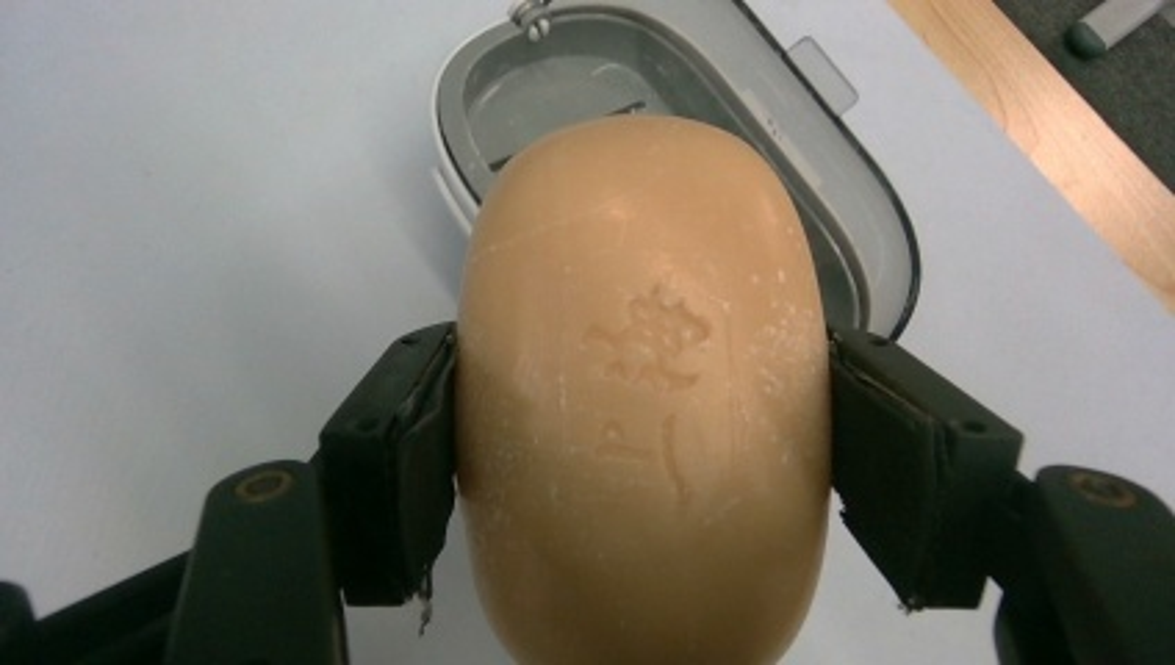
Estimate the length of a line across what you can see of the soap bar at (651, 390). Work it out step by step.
Physical size ≈ 4.9 cm
Edges: (458, 390), (827, 390)
Apparent size = 827 − 458 = 369 px
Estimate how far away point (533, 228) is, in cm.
7.7
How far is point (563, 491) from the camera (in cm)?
7.3
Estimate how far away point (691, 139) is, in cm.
8.2
